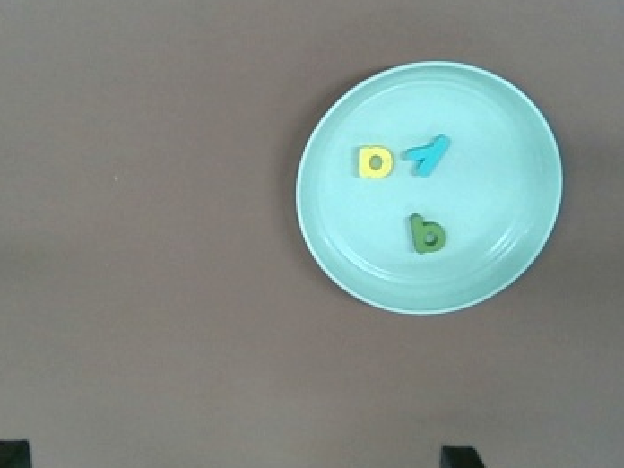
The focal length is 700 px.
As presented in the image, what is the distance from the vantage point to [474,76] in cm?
49.2

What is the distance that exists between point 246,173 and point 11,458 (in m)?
0.410

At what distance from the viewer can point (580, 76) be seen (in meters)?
0.512

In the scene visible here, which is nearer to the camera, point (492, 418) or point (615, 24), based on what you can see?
point (615, 24)

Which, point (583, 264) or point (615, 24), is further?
point (583, 264)

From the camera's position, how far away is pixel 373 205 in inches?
21.19

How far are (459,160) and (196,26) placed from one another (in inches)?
8.65

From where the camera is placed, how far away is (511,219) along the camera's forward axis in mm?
539

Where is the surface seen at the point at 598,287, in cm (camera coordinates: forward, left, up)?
(57.0, -23.1, -4.3)

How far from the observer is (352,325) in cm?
58.2

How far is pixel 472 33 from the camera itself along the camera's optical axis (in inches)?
19.72

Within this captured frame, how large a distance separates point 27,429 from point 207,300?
0.691ft

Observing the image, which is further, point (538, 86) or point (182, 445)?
point (182, 445)

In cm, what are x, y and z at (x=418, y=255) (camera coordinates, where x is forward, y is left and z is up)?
(55.2, -8.4, -1.7)

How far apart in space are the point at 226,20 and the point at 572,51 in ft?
0.829

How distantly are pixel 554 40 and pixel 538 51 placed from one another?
1.3cm

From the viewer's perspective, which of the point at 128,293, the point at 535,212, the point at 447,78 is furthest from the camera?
the point at 128,293

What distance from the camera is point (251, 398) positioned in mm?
607

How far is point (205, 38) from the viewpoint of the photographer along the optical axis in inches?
19.70

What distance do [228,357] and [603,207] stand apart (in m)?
0.327

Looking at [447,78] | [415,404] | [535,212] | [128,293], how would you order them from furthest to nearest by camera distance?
[415,404]
[128,293]
[535,212]
[447,78]

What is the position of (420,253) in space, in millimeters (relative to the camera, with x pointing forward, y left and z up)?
(552, -85, -15)

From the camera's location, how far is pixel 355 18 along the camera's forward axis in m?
0.497
